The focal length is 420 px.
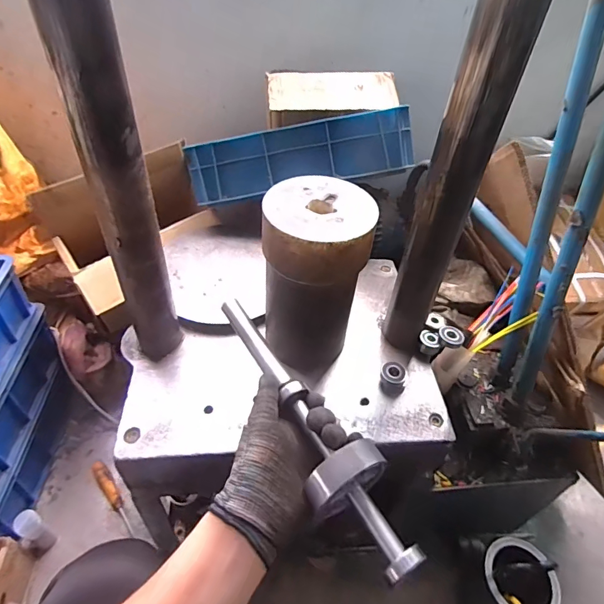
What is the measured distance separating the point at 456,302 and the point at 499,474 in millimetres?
318

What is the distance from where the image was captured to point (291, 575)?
868 mm

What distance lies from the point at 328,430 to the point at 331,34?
34.54 inches

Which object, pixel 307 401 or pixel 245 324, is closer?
pixel 307 401

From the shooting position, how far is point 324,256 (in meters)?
0.488

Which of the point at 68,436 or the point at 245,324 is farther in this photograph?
the point at 68,436

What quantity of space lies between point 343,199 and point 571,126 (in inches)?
11.99

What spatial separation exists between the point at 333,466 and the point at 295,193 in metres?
0.333

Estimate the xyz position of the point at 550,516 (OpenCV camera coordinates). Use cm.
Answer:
(55.5, 47.3, 97.7)

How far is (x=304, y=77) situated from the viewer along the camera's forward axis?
0.785m

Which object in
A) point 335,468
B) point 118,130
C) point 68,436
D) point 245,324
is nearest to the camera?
point 335,468

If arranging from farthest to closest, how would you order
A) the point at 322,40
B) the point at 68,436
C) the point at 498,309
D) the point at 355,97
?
the point at 68,436 > the point at 322,40 > the point at 355,97 > the point at 498,309

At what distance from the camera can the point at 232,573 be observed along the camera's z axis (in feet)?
1.196

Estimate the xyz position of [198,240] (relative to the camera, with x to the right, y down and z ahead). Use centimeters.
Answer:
(-20.5, -12.5, 83.4)

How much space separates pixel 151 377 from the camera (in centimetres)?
63.2

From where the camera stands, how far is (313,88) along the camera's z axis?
770 mm

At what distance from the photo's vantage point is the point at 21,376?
0.894 meters

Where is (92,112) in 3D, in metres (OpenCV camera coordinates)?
(-0.200, -0.181, 0.388)

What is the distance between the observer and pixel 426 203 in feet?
1.711

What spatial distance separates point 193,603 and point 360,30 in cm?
103.5

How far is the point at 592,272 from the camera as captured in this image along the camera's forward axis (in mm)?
1004

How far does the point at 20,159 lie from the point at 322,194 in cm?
77.8

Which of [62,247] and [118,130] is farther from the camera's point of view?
[62,247]
